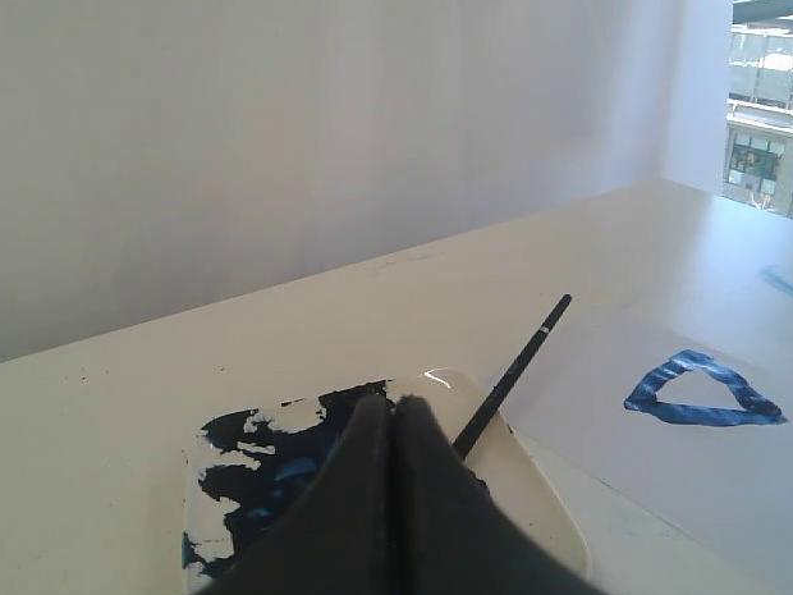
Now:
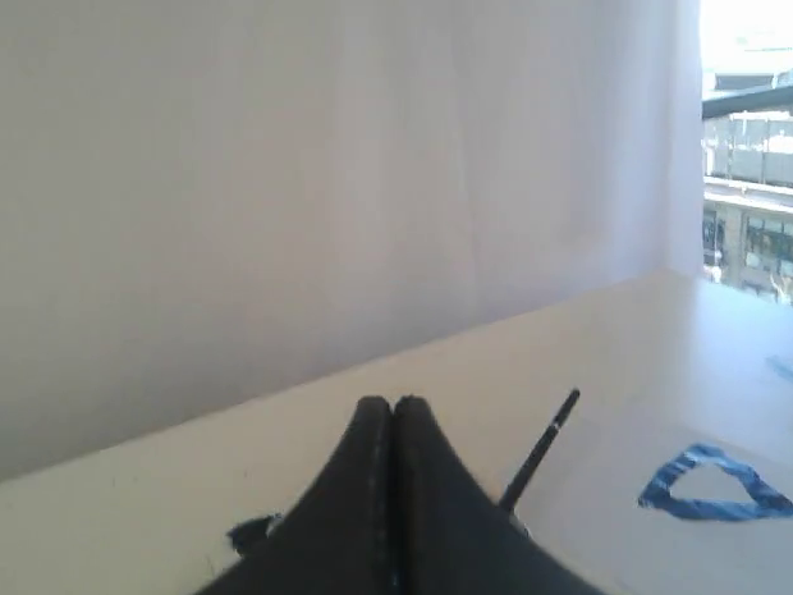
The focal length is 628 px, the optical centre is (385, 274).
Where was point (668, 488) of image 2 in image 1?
[655, 392]
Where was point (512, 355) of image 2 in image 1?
[501, 260]
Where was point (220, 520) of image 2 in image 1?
[196, 415]
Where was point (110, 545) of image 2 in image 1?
[82, 437]
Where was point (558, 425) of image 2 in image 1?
[547, 329]
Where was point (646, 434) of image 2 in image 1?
[635, 340]
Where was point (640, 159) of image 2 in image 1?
[648, 56]
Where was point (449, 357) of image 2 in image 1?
[436, 261]
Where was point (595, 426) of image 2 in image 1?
[583, 332]
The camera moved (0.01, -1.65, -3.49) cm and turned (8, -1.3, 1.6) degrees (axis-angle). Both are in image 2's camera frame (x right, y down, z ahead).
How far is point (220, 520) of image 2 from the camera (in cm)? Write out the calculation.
Match in image 1: (196, 415)
Lens distortion: small
Without the rotation = (196, 415) rotated by (-8, 1.3, -1.6) degrees = (209, 515)
Disparity in x = 209 - 220 = -11 px
Pixels from centre = 209 - 385 = -176 px
Depth = (focal length × move right - pixels from centre × move ahead) / disparity = (628 × 0.01 - (-176) × (-3.49)) / (-11) = (6.28 - 614.24) / (-11) = -607.96 / (-11) = 55.3 cm
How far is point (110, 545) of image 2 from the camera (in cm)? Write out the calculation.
Match in image 1: (82, 437)
Lens distortion: small
Without the rotation = (82, 437) rotated by (-8, 1.3, -1.6) degrees = (91, 541)
Disparity in x = 91 - 110 = -19 px
Pixels from centre = 91 - 385 = -294 px
Depth = (focal length × move right - pixels from centre × move ahead) / disparity = (628 × 0.01 - (-294) × (-3.49)) / (-19) = (6.28 - 1026.06) / (-19) = -1019.78 / (-19) = 53.7 cm
